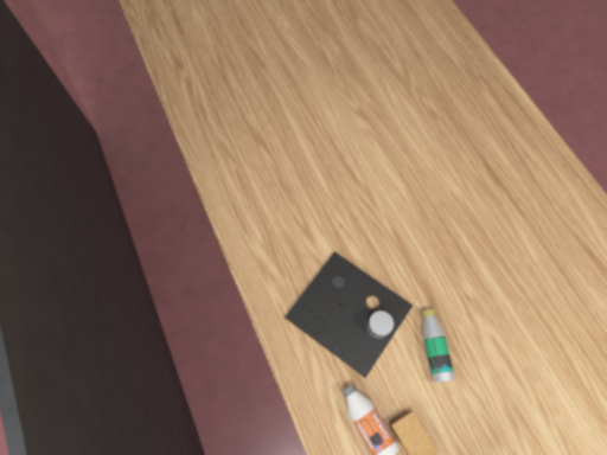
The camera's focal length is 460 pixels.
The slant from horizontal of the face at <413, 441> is 0°.
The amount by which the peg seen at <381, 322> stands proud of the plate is 4cm.
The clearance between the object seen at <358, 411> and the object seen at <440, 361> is 13cm.
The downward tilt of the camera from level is 67°.
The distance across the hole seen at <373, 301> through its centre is 3cm.
